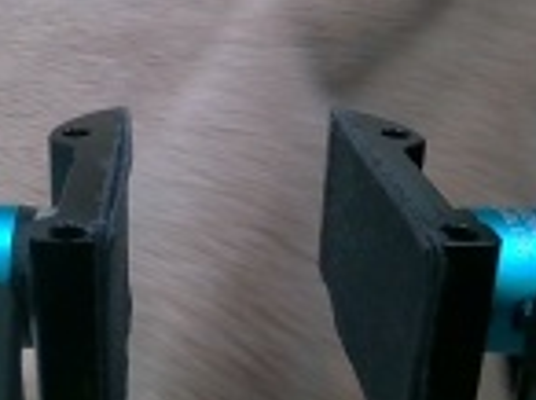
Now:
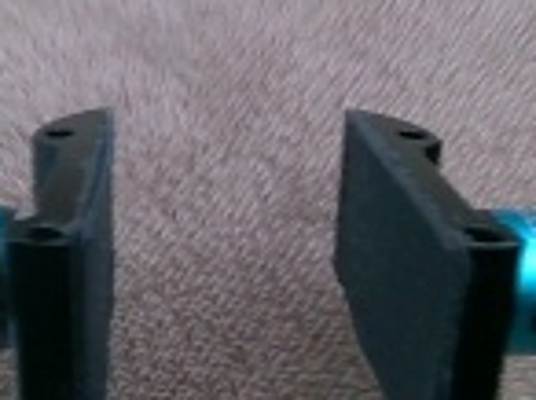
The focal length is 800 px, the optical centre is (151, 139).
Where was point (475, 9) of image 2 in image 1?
[227, 86]
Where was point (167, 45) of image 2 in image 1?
[13, 123]
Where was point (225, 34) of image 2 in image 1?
[54, 113]
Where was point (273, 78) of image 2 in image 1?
hidden
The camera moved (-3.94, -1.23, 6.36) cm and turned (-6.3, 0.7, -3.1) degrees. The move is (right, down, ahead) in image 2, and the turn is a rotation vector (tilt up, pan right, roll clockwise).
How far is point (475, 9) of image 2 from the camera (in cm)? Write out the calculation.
Match in image 1: (227, 86)
Lens distortion: small
With the camera's turn undone = (227, 86) rotated by (6.3, -0.7, 3.1) degrees = (223, 1)
Parallax in x = 223 - 475 = -252 px
Pixels from centre = 223 - 151 = 72 px
Depth = (focal length * move right - pixels from centre * move ahead) / parallax = (800 * (-3.94) - 72 * 6.36) / (-252) = (-3152 - 457.92) / (-252) = -3609.92 / (-252) = 14.3 cm
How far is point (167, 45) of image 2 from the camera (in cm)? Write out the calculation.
Match in image 1: (13, 123)
Lens distortion: small
With the camera's turn undone = (13, 123) rotated by (6.3, -0.7, 3.1) degrees = (5, 27)
Parallax in x = 5 - 167 = -162 px
Pixels from centre = 5 - 151 = -146 px
Depth = (focal length * move right - pixels from centre * move ahead) / parallax = (800 * (-3.94) - (-146) * 6.36) / (-162) = (-3152 - (-928.56)) / (-162) = -2223.44 / (-162) = 13.7 cm
